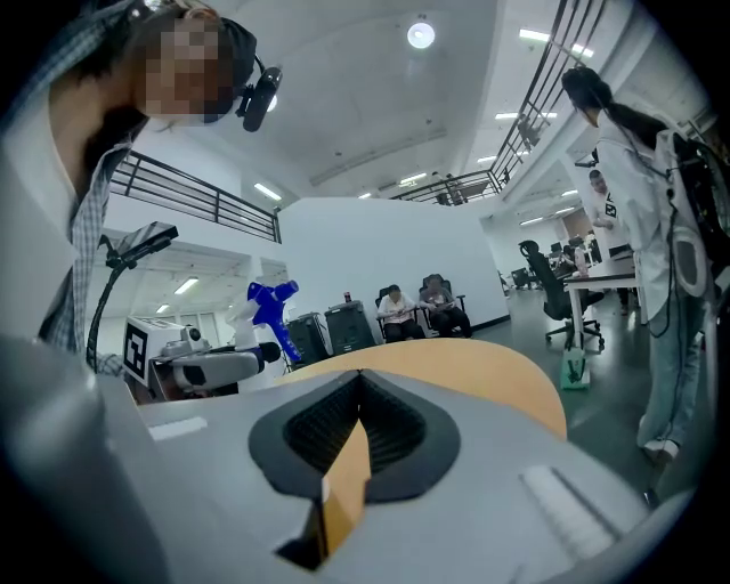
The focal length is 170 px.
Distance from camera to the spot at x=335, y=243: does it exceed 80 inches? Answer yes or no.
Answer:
Yes
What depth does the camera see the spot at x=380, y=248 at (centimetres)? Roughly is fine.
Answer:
268 centimetres
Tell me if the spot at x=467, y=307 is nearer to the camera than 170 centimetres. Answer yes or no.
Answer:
No
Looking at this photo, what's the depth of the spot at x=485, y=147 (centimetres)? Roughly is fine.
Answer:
384 centimetres
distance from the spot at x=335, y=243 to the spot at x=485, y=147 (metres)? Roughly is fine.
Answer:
5.72 metres
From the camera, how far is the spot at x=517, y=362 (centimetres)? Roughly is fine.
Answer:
29 centimetres
